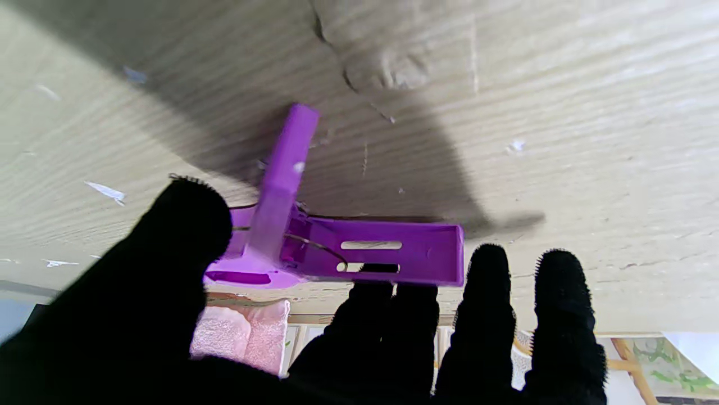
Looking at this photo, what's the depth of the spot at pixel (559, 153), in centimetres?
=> Roughly 9.8 centimeters.
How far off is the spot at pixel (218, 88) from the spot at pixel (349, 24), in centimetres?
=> Roughly 4.2 centimeters.
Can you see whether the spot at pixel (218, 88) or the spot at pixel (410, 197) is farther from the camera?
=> The spot at pixel (410, 197).
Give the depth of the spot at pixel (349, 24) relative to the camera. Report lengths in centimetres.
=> Roughly 6.5 centimeters.
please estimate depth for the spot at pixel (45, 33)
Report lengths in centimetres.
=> Roughly 7.1 centimeters.
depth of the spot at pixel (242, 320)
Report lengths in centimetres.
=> Roughly 38.9 centimeters.
